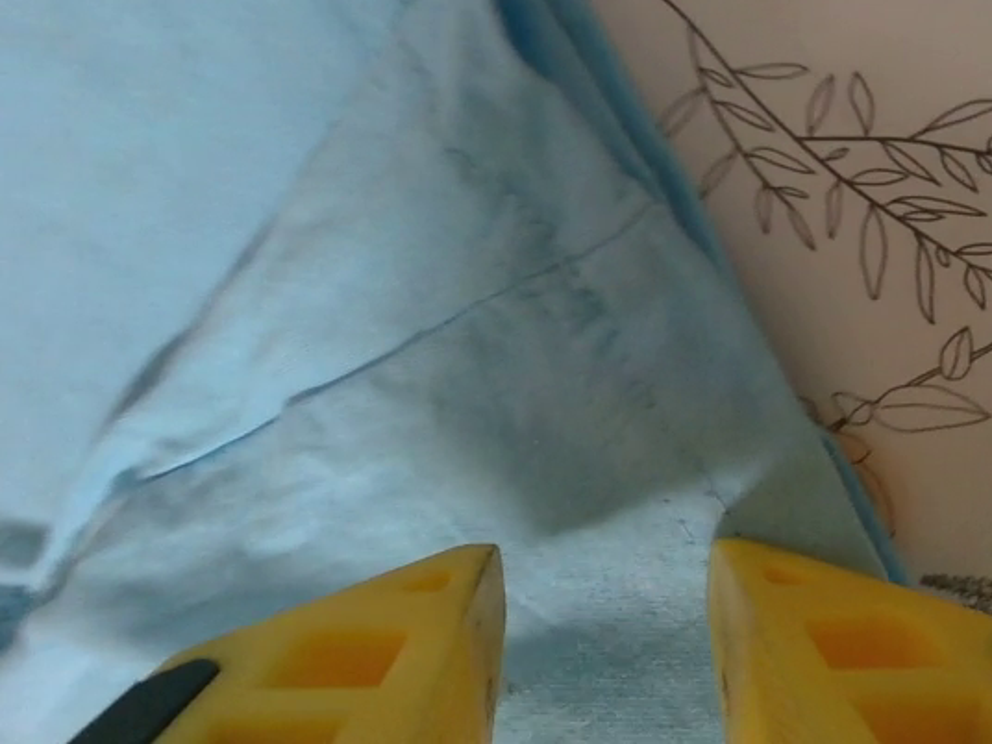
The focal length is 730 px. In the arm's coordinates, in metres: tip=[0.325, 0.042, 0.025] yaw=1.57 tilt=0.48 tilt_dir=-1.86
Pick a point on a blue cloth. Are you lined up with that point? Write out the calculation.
Blue cloth: at (483, 335)
Spot straight below the gripper: (638, 530)
Gap right in the image ≈ -0.024 m
Gap up in the image ≈ 0.026 m
Image right, in the arm's axes = (cos(yaw), sin(yaw)) = (cos(1.57), sin(1.57)) = (0.001, 1.000)
Image up, in the arm's axes = (-sin(yaw), cos(yaw)) = (-1.000, 0.001)
Move = gap right × image right + gap up × image up = -0.024 × (0.001, 1.000) + 0.026 × (-1.000, 0.001) = (-0.026, -0.024) m
New position = tip + move = (0.325, 0.042) + (-0.026, -0.024) = (0.299, 0.018) m
Distance to move = √((-0.026)² + (-0.024)²) = 0.035 m
Lined up (within 0.02 m)? 0.035 ≥ 0.02, so no
